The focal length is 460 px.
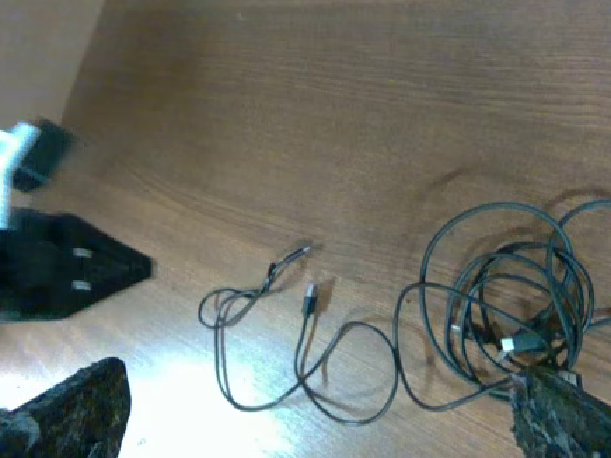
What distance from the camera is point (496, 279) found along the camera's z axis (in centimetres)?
33.7

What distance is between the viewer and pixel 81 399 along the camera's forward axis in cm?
7.9

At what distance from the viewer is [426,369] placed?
1.173 feet

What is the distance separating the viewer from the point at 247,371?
460mm

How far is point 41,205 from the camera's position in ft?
2.56

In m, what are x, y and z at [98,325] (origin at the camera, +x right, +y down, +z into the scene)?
(-0.274, 0.128, 0.619)

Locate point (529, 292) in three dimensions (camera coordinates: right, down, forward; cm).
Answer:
(16.2, 4.6, 32.3)

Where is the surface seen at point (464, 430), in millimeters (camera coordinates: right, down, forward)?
(118, 149, 332)

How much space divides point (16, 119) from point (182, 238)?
0.42 metres

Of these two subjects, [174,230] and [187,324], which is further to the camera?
[174,230]

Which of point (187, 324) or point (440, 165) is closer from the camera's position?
point (440, 165)

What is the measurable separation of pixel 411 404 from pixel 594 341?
14.2cm

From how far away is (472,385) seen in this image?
327mm

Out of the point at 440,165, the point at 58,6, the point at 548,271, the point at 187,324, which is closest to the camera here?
the point at 548,271

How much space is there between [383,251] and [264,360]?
6.41 inches

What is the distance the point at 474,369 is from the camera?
0.34m

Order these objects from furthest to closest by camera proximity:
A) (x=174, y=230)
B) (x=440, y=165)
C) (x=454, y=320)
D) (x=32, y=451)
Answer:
(x=174, y=230), (x=440, y=165), (x=454, y=320), (x=32, y=451)

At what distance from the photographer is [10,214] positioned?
0.28 m

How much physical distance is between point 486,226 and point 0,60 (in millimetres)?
756

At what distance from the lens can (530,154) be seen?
0.34m

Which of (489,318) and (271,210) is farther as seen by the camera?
(271,210)

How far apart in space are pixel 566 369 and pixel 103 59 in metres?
0.79

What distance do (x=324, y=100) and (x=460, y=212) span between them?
193 millimetres
